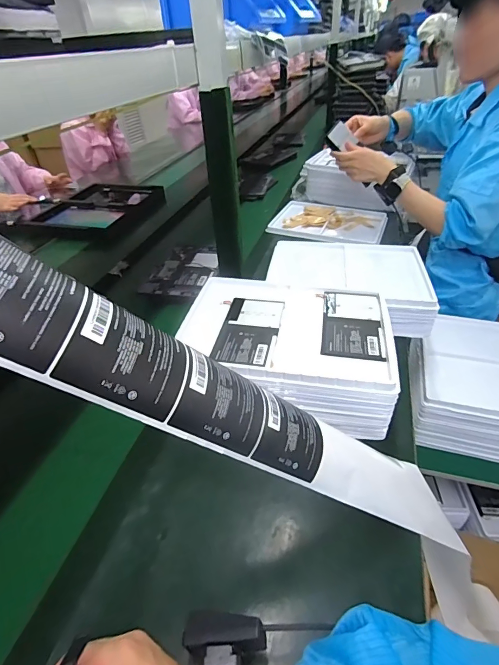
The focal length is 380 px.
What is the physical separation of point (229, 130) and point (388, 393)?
19.73 inches

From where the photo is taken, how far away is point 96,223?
117.0 centimetres

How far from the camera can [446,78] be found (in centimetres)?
146.7

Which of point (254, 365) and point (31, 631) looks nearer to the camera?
point (31, 631)

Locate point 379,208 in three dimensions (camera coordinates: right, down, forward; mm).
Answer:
(416, -397, 1203)

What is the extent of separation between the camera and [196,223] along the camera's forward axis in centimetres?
111.7

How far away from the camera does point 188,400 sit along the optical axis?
268 mm

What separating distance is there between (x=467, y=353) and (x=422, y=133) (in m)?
0.711

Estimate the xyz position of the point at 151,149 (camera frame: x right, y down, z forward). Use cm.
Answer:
(-55.9, -104.5, 215.4)

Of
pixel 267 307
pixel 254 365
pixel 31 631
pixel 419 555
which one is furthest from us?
pixel 267 307

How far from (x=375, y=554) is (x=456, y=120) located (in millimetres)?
1115

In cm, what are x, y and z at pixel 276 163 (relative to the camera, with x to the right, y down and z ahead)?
(11.4, -71.5, 159.7)

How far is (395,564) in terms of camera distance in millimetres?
412

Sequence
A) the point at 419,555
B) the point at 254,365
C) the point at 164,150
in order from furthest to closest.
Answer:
the point at 164,150
the point at 254,365
the point at 419,555

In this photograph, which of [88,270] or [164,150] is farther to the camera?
[164,150]

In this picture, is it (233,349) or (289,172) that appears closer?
(233,349)

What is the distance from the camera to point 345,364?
523 millimetres

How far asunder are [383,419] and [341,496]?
18.5 cm

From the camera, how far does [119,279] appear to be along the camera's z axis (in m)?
0.915

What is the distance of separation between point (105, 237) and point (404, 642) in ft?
3.875

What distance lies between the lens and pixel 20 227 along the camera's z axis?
1180mm

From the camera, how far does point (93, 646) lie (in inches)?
12.12

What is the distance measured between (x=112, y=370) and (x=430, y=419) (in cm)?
69.4
